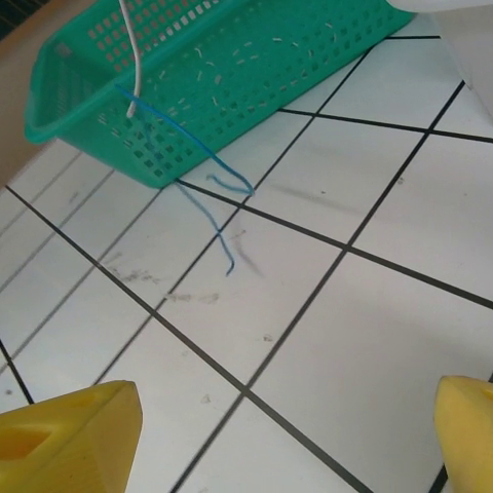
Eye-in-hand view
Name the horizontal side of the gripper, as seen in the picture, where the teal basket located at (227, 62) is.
Left
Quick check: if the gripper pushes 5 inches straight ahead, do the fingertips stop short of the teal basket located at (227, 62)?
Yes
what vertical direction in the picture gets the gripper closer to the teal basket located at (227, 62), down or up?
Up
